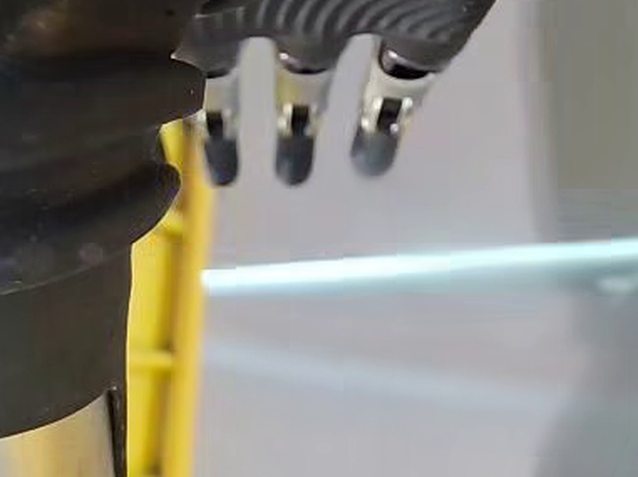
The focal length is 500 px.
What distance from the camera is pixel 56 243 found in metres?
0.061

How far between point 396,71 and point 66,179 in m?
0.101

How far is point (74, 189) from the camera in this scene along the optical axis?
61 mm

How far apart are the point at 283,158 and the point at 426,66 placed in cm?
6.2

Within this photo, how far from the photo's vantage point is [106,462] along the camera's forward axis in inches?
3.48

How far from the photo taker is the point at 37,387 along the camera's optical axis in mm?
75

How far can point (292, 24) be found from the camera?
9.8 centimetres

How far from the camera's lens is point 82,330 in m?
0.075

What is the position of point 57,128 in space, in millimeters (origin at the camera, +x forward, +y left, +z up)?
(53, 29, 13)

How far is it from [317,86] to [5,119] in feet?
0.371

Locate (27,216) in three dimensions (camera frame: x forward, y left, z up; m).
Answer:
(0.059, 0.037, 0.003)

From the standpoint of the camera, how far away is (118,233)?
0.212 feet

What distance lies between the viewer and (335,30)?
0.101 m

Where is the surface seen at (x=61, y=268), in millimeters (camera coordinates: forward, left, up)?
(62, 34, -4)

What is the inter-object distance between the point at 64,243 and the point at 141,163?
0.016 meters

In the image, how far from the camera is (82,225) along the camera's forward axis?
0.204 feet
